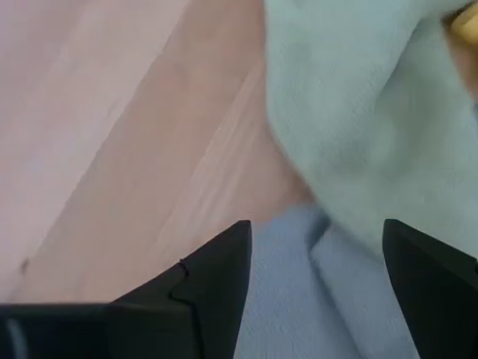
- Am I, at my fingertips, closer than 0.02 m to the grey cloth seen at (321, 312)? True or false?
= False.
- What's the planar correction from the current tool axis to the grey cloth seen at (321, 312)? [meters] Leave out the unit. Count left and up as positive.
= (-0.003, -0.045)
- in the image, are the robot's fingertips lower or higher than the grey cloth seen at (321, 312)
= Higher.
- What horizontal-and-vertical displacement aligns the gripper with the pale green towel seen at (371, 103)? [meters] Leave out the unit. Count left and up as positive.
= (-0.026, +0.037)
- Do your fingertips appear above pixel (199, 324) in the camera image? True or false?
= True.
